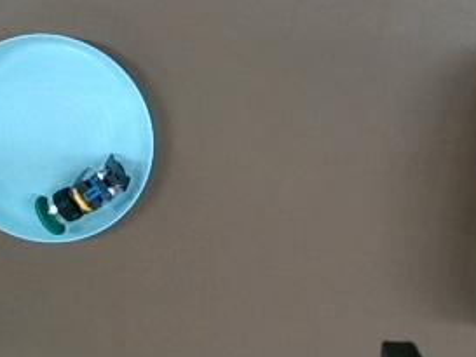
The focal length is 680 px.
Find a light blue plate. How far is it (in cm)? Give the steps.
Position in the image: (39, 108)
Endpoints: (47, 35), (47, 241)
Size in pixels = 241 - 35 = 206 px
True size ≈ 18.2 cm
Depth = focal length · true size / size in pixels = 680 · 18.2 / 206 = 60.1 cm
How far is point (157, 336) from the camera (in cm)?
63.3
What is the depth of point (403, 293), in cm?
61.8
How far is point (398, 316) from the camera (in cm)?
62.2
